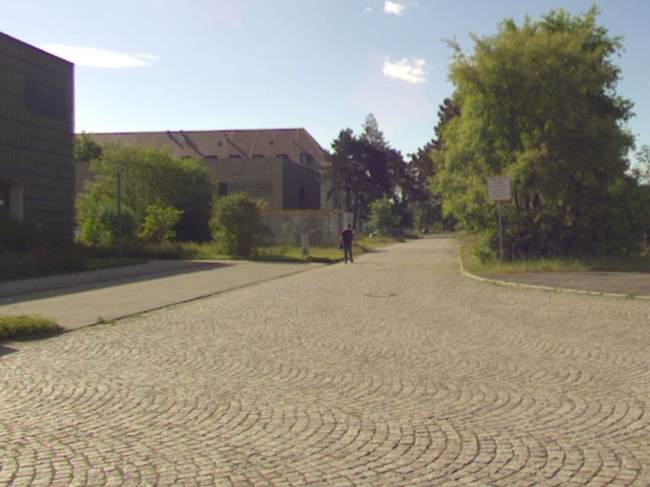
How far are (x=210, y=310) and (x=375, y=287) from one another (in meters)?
6.14

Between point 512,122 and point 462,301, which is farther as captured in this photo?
point 512,122

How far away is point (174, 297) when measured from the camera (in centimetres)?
1863

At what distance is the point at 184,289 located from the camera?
2156 cm

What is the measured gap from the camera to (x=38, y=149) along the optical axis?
4204 centimetres

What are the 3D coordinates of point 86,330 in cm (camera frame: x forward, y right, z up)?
(1280, -351, -125)

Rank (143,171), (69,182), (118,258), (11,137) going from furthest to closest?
(143,171), (69,182), (11,137), (118,258)

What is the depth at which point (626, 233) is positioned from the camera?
24768 mm

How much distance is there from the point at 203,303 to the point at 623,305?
28.0ft

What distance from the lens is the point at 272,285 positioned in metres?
22.8

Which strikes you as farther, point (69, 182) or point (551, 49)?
point (69, 182)

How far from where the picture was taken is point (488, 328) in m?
11.7

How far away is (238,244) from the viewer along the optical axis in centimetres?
3958

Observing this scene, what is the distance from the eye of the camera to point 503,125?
2671 cm

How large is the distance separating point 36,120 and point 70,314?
29.3m

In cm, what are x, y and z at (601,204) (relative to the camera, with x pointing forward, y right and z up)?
(2589, 934, 127)

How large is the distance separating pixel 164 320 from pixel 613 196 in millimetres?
18175

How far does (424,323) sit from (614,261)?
45.5ft

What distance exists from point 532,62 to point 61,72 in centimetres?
2722

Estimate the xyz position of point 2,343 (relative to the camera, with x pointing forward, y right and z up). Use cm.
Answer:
(1151, -421, -127)

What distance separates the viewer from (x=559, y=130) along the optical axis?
2500 centimetres

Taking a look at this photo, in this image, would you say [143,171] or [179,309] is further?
[143,171]

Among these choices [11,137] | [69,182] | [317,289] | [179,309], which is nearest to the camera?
[179,309]
